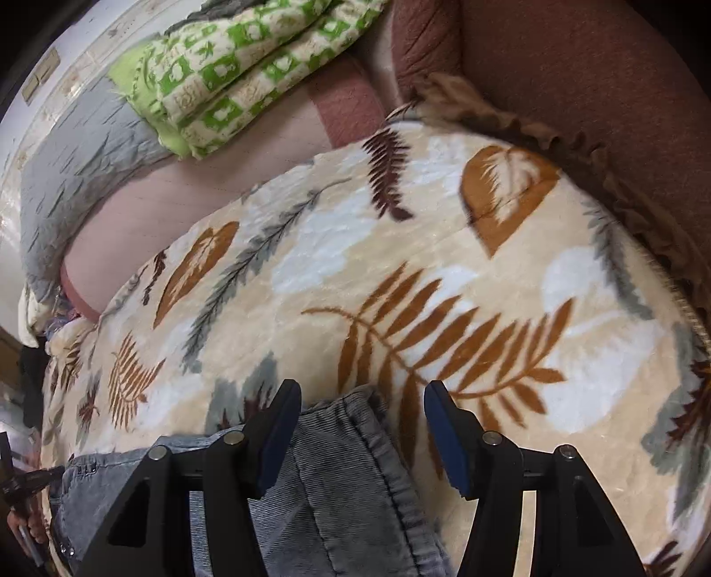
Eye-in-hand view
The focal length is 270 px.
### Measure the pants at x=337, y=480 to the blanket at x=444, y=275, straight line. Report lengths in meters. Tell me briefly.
Roughly 0.155 metres in a straight line.

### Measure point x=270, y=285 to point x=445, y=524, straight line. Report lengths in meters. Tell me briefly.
Roughly 0.231 metres in a straight line.

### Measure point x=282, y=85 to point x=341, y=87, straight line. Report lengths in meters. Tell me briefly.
Roughly 0.114 metres in a straight line.

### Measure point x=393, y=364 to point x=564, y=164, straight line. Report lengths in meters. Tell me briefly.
Roughly 0.268 metres in a straight line.

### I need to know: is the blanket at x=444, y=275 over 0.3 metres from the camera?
no

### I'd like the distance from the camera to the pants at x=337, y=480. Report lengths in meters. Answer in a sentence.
It's 0.138 metres away.

